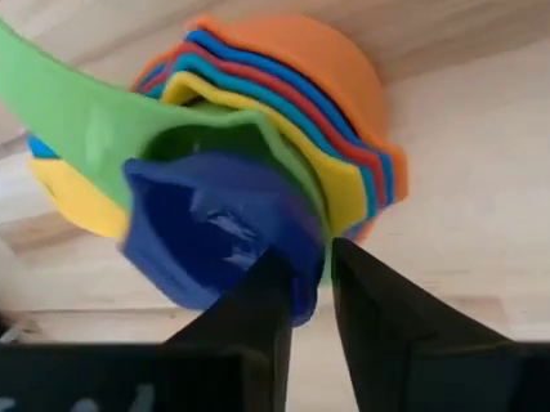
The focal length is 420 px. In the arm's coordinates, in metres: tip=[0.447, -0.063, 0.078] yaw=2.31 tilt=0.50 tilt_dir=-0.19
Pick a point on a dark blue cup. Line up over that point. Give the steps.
Dark blue cup: pixel (213, 232)
Going straight down, the gripper lands at: (330, 224)
Offset right in the image ≈ -0.027 m
Offset up in the image ≈ 0.002 m
Image right, in the arm's axes = (cos(yaw), sin(yaw)) = (cos(2.31), sin(2.31)) = (-0.674, 0.739)
Image up, in the arm's axes = (-sin(yaw), cos(yaw)) = (-0.739, -0.674)
Move = offset right × image right + offset up × image up = -0.027 × (-0.674, 0.739) + 0.002 × (-0.739, -0.674) = (0.017, -0.021) m
Target = tip + move = (0.447, -0.063) + (0.017, -0.021) = (0.464, -0.084) m
Distance to move = √(0.017² + (-0.021)²) = 0.027 m
Lined up already (within 0.02 m)? 0.027 ≥ 0.02, so no
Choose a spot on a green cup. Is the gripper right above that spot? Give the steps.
Green cup: pixel (101, 122)
Going straight down, the gripper lands at: (330, 224)
Offset right in the image ≈ -0.065 m
Offset up in the image ≈ 0.023 m
Image right, in the arm's axes = (cos(yaw), sin(yaw)) = (cos(2.31), sin(2.31)) = (-0.674, 0.739)
Image up, in the arm's axes = (-sin(yaw), cos(yaw)) = (-0.739, -0.674)
Move = offset right × image right + offset up × image up = -0.065 × (-0.674, 0.739) + 0.023 × (-0.739, -0.674) = (0.027, -0.064) m
Target = tip + move = (0.447, -0.063) + (0.027, -0.064) = (0.474, -0.127) m
Distance to move = √(0.027² + (-0.064)²) = 0.069 m
Lined up (within 0.02 m)? 0.069 ≥ 0.02, so no
